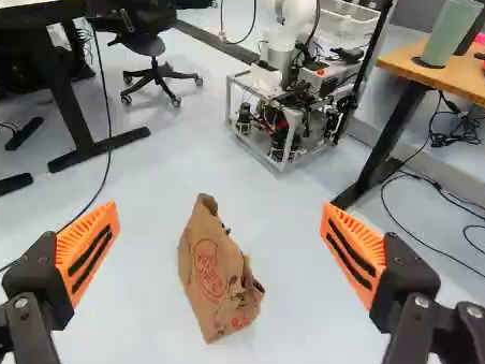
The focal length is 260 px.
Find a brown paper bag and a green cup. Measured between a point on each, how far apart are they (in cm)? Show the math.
Brown paper bag: at (224, 293), depth ≈ 76.7 cm
Green cup: at (458, 14), depth ≈ 64.1 cm
Difference across the image ≈ 97.8 cm
Depth difference = 76.7 - 64.1 = 12.6 cm
Total distance = √(difference across the image² + depth difference²) = √(97.8² + 12.6²) = 98.6 cm
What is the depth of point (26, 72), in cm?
206.0
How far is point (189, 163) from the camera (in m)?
1.46
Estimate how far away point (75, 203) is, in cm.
124.5
